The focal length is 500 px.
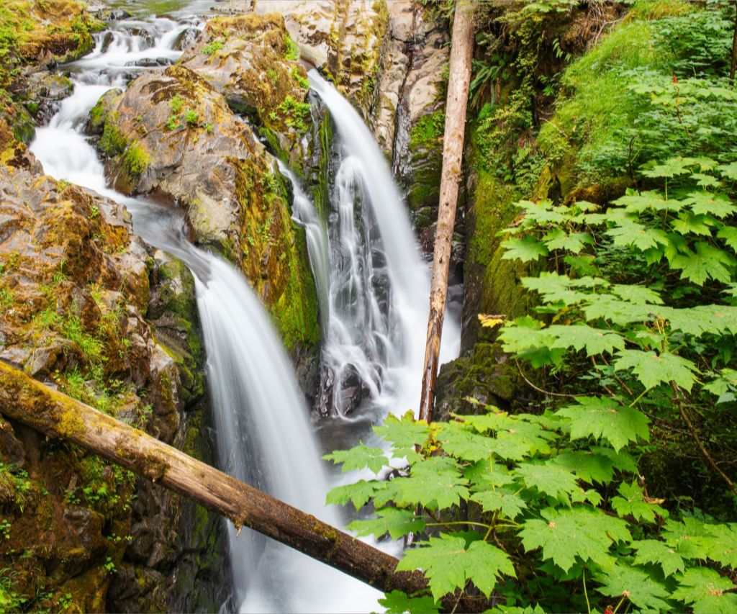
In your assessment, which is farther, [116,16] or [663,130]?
[116,16]

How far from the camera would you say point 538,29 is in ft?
24.4

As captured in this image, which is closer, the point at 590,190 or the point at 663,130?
the point at 663,130

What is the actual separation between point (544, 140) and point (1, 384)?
244 inches

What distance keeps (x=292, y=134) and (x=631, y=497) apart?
7404 millimetres

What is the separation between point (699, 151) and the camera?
3.36 m

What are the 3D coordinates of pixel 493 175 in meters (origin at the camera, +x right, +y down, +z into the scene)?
(2.00, -2.10, 8.00)

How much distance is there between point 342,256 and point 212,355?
401 centimetres

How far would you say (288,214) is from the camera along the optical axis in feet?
24.0

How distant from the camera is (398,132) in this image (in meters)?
11.0

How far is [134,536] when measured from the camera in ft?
10.7

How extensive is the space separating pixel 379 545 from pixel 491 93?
7524 mm

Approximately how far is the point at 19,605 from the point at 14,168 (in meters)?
3.25

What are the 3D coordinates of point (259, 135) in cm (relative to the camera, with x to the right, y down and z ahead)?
(-166, -260, 759)

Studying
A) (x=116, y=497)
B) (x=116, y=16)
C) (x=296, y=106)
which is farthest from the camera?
(x=116, y=16)

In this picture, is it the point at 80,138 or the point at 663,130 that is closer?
the point at 663,130

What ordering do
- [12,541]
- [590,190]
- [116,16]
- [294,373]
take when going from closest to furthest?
[12,541]
[590,190]
[294,373]
[116,16]

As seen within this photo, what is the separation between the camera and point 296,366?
22.2ft

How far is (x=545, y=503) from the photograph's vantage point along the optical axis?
2088 millimetres

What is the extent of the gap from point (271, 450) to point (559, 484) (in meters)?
4.17

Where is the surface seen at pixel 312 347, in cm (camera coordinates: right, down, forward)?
(-82, 59, 729)

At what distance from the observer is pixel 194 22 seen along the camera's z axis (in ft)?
33.2

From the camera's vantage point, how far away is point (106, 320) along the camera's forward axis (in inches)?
140
